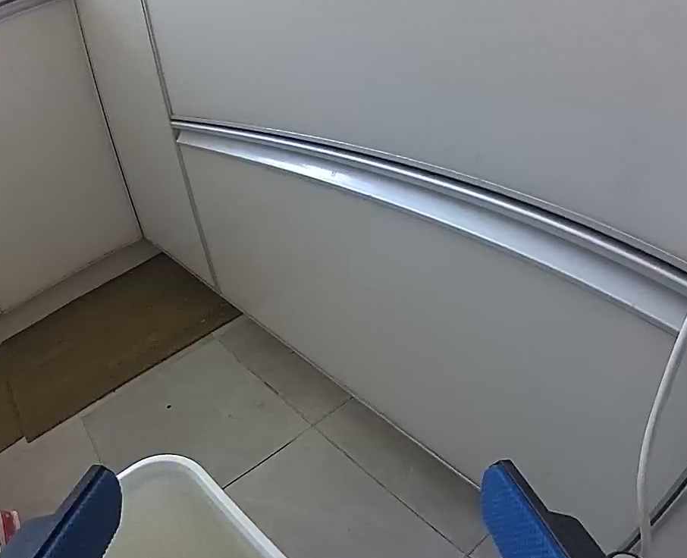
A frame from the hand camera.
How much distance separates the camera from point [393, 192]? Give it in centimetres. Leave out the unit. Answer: 37.1
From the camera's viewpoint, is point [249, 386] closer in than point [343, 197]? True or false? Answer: False
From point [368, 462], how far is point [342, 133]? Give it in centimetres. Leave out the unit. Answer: 42.7
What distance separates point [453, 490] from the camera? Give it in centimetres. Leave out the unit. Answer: 54.6
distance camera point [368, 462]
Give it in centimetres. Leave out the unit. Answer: 59.6
